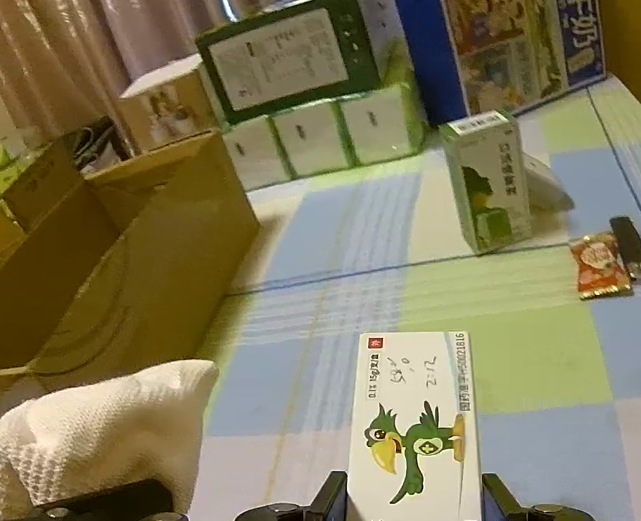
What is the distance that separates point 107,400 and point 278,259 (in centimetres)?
39.4

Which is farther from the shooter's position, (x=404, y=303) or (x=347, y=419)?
(x=404, y=303)

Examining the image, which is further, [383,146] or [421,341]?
[383,146]

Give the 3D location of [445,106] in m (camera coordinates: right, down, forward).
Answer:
(0.151, -0.201, 0.645)

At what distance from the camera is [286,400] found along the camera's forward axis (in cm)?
38.6

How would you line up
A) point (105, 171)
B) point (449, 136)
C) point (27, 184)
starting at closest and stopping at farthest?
point (449, 136) → point (105, 171) → point (27, 184)

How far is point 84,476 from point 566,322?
1.080 feet

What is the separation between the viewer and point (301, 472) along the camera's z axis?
1.072ft

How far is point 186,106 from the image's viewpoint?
0.693m

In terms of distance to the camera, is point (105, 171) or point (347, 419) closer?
point (347, 419)

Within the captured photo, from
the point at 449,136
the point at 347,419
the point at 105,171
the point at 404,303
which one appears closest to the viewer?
the point at 347,419

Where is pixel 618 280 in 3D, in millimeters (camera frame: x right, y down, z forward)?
(223, 8, 354)

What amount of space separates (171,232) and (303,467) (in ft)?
0.790

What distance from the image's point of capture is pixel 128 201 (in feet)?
2.090

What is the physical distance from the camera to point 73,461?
0.485ft

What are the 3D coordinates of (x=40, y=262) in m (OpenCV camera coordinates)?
(-0.326, -0.011, 0.553)

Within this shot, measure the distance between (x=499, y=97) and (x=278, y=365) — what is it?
443 millimetres

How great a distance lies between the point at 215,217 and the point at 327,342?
0.192m

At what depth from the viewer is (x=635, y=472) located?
24.0cm

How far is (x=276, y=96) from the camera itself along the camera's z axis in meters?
0.634

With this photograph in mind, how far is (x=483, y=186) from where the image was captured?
16.17 inches

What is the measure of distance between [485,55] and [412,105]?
112 mm

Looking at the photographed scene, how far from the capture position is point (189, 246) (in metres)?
0.485
